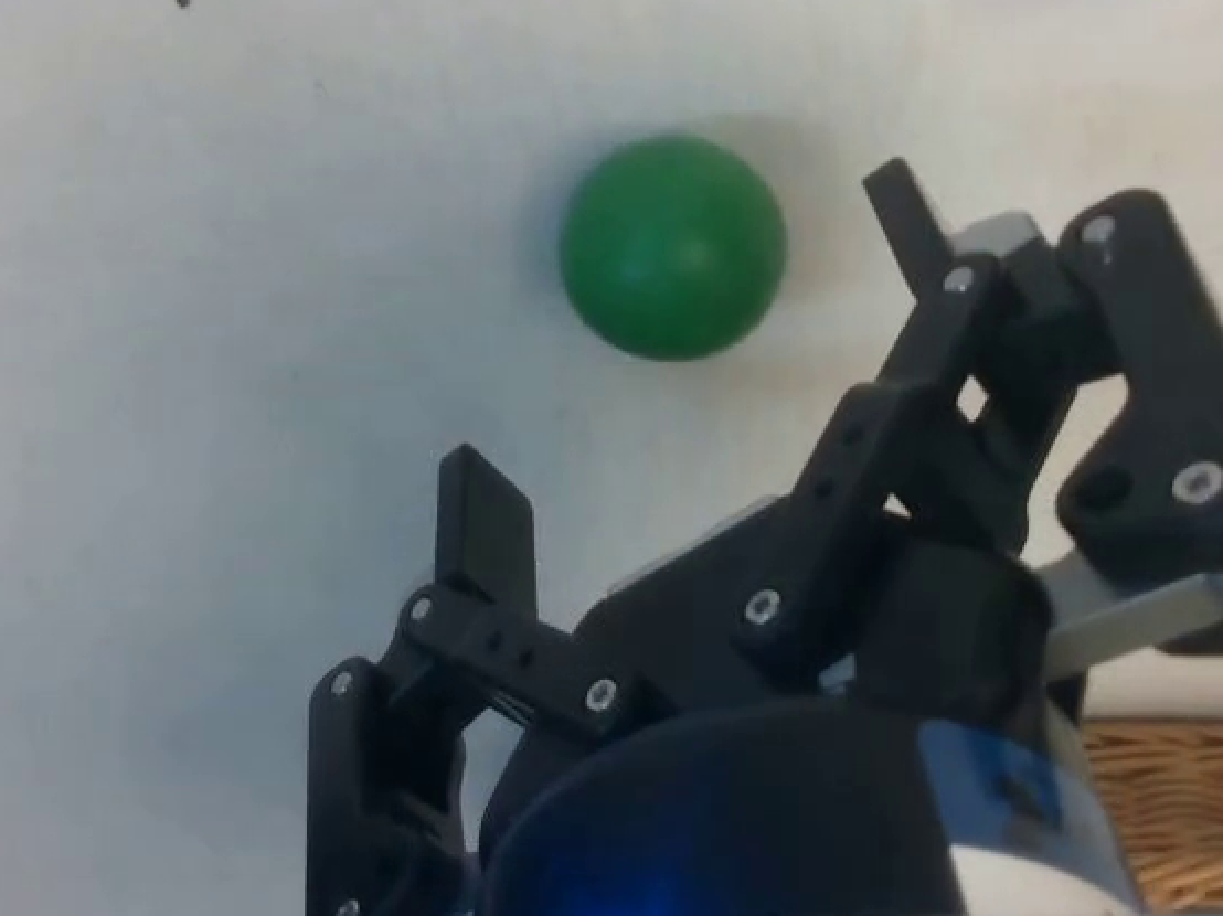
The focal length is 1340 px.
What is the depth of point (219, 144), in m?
0.282
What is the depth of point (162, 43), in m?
0.270
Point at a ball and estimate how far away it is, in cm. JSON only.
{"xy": [670, 246], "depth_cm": 24.3}
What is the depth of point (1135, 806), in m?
0.335
